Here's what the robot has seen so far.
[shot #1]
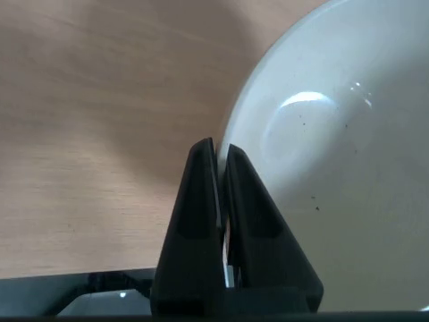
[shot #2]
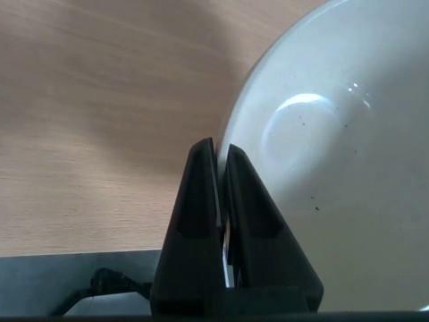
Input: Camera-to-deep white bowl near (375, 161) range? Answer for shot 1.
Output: 0.170 m
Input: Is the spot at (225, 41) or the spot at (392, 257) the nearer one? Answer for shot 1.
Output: the spot at (392, 257)
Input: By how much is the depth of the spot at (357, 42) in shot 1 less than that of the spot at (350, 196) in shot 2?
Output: 0.033 m
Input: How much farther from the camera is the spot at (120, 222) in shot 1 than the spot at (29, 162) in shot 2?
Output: 0.022 m
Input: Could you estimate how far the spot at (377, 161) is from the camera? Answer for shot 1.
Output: 0.169 m
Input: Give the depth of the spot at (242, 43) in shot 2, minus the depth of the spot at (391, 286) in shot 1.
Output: 0.071 m
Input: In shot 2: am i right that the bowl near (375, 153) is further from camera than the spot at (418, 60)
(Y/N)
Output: Y
